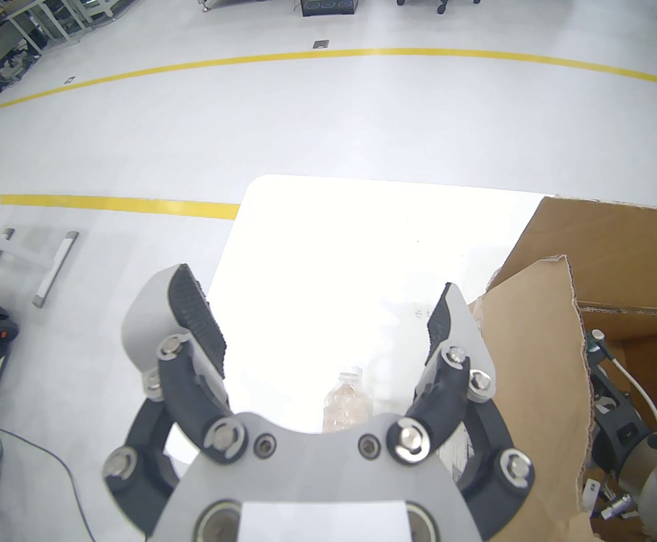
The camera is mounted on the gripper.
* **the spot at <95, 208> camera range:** 59 inches
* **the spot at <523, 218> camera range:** 18 inches
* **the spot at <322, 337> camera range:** 17 inches
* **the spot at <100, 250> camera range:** 53 inches
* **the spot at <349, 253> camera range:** 19 inches
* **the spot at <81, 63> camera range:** 93 inches
